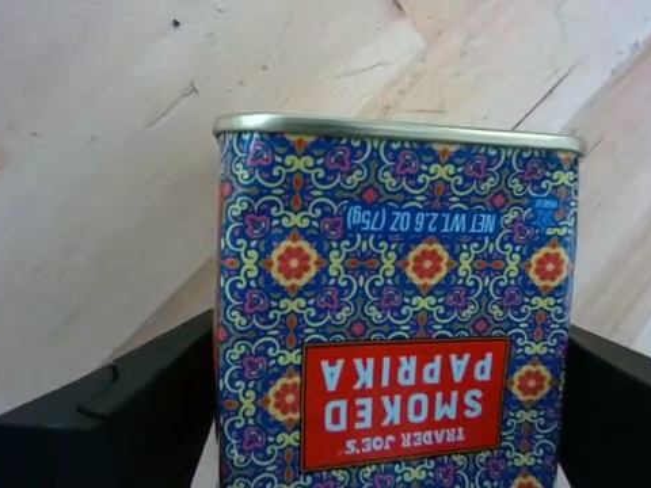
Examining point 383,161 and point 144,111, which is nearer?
point 383,161

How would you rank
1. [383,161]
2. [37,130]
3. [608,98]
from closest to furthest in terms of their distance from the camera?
1. [383,161]
2. [37,130]
3. [608,98]

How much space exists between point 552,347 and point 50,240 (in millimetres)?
102

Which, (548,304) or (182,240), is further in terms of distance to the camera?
(182,240)

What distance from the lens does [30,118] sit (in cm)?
9.0

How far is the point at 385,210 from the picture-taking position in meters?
0.07

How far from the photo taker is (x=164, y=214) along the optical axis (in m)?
0.10

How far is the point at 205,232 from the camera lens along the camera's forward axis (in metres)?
0.10

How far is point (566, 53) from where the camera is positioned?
122mm

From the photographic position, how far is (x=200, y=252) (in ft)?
0.33

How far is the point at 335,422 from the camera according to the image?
2.71 inches

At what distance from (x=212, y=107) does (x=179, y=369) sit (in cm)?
5.7

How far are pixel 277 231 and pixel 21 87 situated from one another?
0.07 m

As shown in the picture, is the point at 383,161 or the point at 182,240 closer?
the point at 383,161

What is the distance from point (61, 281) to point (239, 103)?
5.5cm

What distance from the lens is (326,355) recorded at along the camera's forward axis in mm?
67

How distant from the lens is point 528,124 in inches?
4.76

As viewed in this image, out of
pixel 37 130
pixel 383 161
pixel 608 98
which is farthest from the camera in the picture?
pixel 608 98

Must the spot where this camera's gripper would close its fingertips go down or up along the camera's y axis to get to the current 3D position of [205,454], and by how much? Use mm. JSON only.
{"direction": "down", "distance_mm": 31}

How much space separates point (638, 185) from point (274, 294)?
12.7 cm

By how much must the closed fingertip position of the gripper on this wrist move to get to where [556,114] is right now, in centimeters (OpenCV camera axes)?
(5.3, -5.7, 1.4)

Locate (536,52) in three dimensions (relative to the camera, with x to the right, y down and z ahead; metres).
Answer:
(0.058, -0.053, 0.119)

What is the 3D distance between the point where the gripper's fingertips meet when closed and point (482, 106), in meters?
0.07

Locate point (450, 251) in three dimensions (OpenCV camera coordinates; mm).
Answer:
(20, 1, 70)

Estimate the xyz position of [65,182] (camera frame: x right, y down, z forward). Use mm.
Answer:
(-55, -13, 93)

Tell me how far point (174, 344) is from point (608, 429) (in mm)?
78

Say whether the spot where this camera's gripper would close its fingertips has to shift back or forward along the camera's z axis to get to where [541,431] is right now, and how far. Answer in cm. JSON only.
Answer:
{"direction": "back", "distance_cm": 3.2}
